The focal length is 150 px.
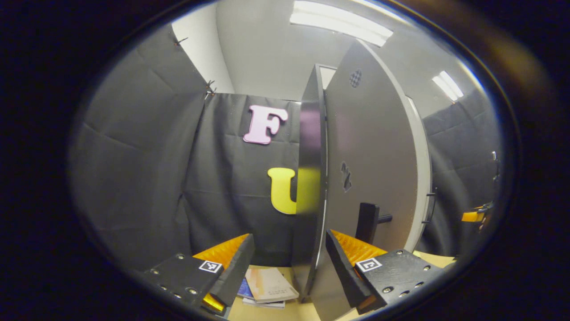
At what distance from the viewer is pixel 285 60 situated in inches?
63.64

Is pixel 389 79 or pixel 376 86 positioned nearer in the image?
pixel 389 79

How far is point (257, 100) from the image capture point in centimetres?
105.4

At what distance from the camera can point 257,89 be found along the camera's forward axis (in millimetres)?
2345

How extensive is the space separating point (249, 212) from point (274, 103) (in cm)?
95.1

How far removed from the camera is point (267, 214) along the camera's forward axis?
2.647 ft

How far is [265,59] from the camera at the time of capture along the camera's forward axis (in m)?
1.592

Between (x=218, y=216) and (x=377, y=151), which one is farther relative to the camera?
(x=218, y=216)

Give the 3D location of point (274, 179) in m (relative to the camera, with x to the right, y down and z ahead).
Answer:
(-0.062, 0.119, 0.887)

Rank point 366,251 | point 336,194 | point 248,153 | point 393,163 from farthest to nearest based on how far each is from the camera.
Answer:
point 248,153
point 336,194
point 393,163
point 366,251

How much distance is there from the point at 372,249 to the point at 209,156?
0.926 m

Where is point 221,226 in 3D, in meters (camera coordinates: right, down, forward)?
(-0.374, 0.425, 0.705)

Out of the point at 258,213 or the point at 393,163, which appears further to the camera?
the point at 258,213

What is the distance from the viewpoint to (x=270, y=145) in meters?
0.963

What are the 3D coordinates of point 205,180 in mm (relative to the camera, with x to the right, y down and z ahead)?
(-479, 123, 759)

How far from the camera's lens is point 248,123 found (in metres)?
0.970

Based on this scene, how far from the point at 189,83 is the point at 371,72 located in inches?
42.34

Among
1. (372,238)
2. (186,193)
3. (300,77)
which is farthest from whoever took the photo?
(300,77)

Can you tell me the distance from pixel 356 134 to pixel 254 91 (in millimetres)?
2730

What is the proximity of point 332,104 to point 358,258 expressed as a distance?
39.2 centimetres

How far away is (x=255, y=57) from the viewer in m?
1.542

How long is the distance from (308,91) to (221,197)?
0.790 m

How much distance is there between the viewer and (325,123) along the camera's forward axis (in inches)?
15.54
